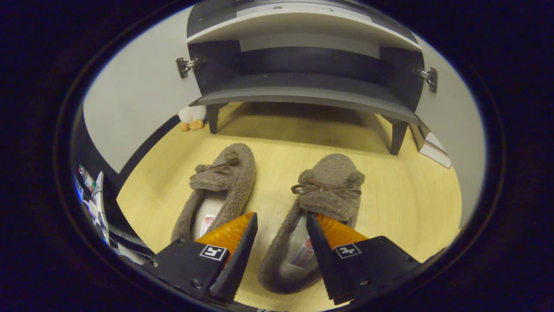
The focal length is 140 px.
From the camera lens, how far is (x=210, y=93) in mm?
263

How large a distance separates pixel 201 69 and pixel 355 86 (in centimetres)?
36.9

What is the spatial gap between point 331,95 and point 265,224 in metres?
0.248

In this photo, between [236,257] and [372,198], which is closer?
[236,257]

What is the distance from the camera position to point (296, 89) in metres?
0.214

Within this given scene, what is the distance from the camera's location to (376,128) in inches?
12.10

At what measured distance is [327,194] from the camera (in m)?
0.125

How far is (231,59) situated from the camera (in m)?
0.315

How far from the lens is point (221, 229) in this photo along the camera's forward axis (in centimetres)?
10.1

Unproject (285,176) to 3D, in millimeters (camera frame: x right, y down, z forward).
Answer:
(13, 32, 229)

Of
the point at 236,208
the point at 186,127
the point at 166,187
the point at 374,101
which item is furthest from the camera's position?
the point at 186,127

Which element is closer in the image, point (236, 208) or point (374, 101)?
point (236, 208)

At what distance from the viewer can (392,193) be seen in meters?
0.179

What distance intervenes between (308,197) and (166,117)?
28.1 centimetres

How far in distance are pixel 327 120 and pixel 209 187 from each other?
0.327 meters

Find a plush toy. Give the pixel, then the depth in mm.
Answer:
(193, 117), 364 mm

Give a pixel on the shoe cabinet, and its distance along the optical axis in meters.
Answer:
(303,93), 0.197 meters

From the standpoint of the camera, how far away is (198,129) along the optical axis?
0.373 m

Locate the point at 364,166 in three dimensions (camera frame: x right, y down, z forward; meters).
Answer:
(0.168, 0.015, 0.228)
